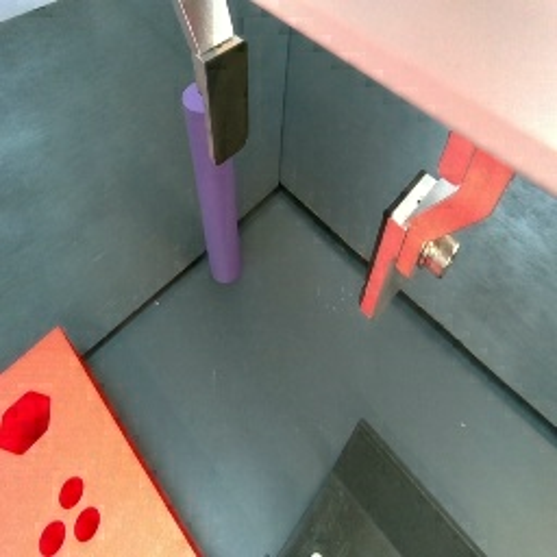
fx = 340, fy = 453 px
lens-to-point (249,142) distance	15.3 in
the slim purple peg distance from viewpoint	11.2 in
